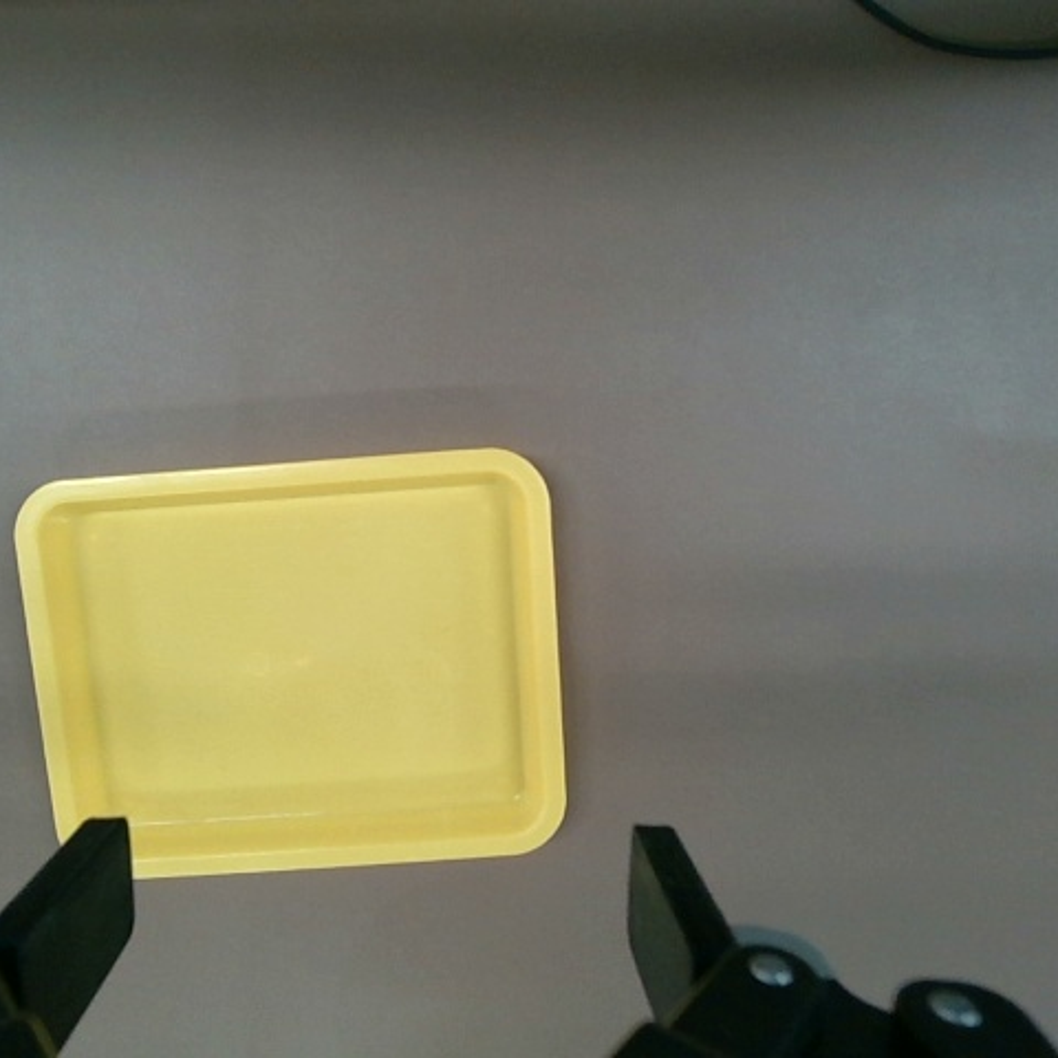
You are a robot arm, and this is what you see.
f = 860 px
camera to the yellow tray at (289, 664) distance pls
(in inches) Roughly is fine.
22 inches.
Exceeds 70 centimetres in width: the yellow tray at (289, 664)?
Nope.
